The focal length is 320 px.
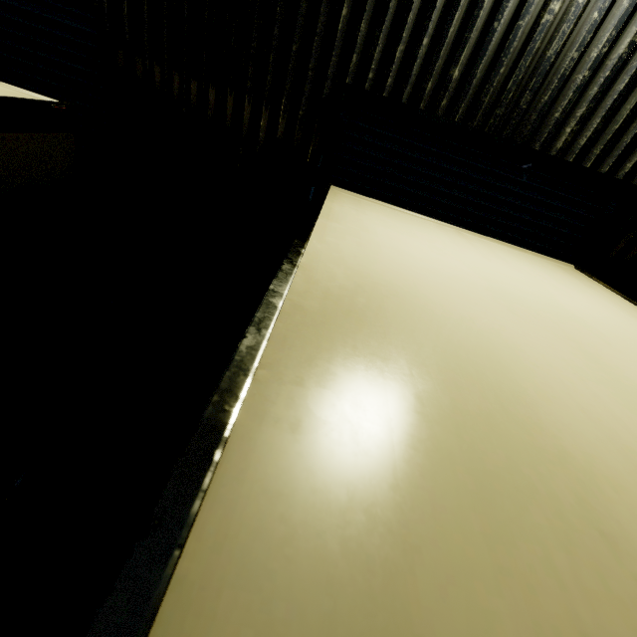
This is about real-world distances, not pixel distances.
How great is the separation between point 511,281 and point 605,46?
207 centimetres

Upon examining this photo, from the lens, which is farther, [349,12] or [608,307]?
[349,12]

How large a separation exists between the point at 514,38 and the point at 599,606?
3.41 meters

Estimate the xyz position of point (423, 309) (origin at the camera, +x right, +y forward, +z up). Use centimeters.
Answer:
(42, 127, 4)

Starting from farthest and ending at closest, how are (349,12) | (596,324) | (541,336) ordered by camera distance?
(349,12)
(596,324)
(541,336)

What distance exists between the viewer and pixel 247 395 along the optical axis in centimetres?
64

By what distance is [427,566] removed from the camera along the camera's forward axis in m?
0.47

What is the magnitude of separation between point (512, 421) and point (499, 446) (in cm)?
13

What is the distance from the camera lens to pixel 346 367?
0.81 m

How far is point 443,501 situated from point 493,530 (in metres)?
0.09

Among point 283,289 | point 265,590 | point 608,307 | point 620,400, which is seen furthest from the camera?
point 608,307

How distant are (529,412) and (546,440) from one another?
0.09m

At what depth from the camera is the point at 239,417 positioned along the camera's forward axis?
1.95ft

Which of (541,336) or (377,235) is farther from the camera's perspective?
(377,235)

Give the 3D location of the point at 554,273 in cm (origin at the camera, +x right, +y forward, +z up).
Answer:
(201, 271, 39)

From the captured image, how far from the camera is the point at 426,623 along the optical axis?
16.3 inches

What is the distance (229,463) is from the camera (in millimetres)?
516

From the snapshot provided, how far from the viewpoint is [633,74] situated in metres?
2.47

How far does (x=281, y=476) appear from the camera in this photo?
1.72ft

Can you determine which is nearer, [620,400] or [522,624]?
[522,624]

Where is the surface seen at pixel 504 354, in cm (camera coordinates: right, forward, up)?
(66, 113, -13)

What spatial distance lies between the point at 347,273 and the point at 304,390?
2.49 ft

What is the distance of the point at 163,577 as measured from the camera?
0.36m
